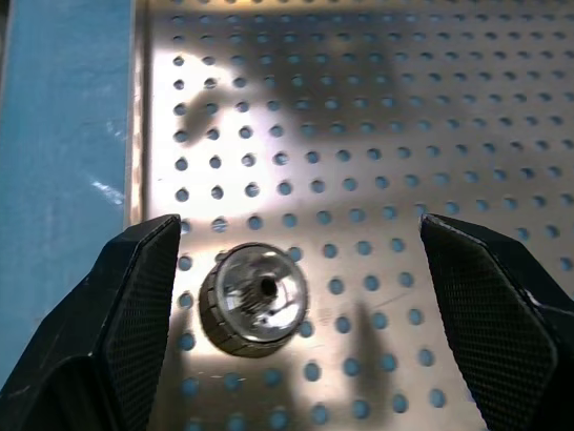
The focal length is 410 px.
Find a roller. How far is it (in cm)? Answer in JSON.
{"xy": [252, 299], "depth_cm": 13.0}
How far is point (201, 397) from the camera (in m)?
0.136
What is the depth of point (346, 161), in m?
0.181
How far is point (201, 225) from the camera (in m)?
0.162
